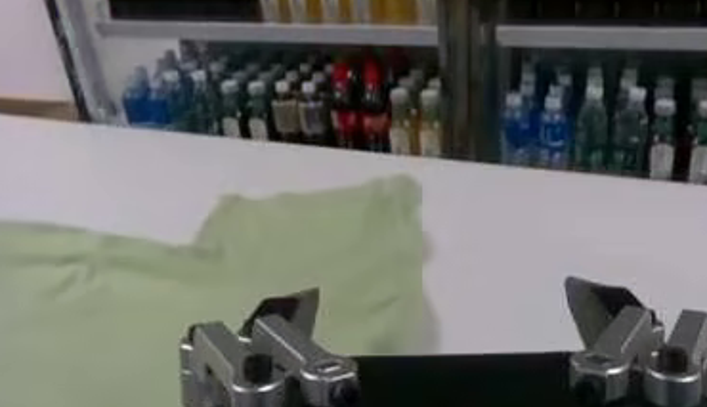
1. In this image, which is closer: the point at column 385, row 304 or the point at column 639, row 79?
the point at column 385, row 304
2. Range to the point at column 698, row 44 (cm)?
106.7 cm
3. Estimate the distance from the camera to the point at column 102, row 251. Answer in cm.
51.0 cm
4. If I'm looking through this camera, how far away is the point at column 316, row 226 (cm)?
50.4 cm
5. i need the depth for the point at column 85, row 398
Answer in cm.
37.6 cm
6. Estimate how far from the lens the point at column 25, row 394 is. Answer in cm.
38.6 cm
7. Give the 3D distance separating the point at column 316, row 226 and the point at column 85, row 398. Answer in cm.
19.6 cm
